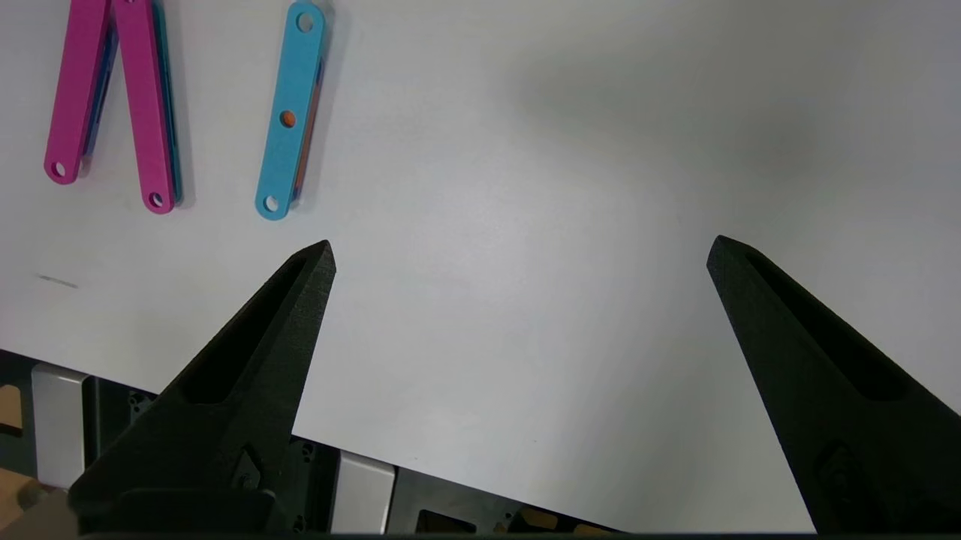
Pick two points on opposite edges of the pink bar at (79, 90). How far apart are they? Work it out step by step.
True span ~ 2.2 cm
Edge pixels: (57, 87), (94, 93)
Span in the image = sqrt((94 - 57)**2 + (93 - 87)**2) = 37 px
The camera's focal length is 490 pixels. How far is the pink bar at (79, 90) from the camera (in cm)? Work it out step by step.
Depth = focal length * true span / span in the image = 490 * 2.2 / 37 = 29.1 cm
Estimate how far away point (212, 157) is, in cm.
29.6
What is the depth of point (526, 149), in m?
0.264
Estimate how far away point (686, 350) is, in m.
0.286
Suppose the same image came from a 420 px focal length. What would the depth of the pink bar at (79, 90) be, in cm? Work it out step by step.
Depth = focal length * true span / span in the image = 420 * 2.2 / 37 = 25.0 cm
